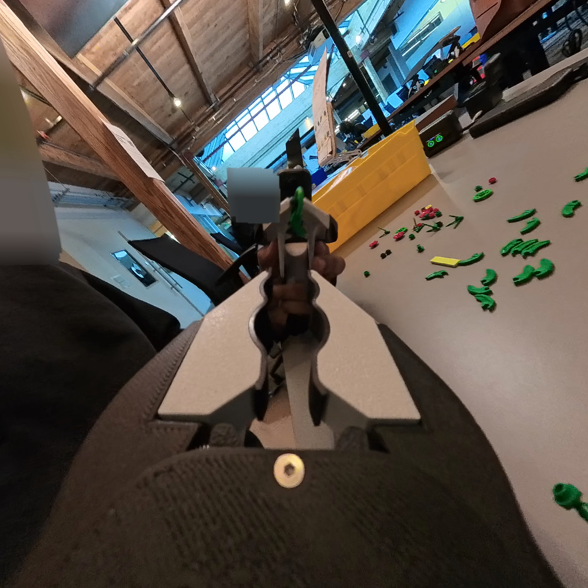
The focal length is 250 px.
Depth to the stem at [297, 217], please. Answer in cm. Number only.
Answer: 18.3
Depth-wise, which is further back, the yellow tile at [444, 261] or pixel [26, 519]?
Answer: yellow tile at [444, 261]
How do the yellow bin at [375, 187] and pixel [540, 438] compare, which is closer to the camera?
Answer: pixel [540, 438]
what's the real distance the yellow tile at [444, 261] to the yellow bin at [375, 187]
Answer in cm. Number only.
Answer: 29.9
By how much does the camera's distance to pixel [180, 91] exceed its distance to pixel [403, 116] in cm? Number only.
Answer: 192.5
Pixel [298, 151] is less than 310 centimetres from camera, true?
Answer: Yes
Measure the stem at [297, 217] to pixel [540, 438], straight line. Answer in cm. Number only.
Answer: 17.2
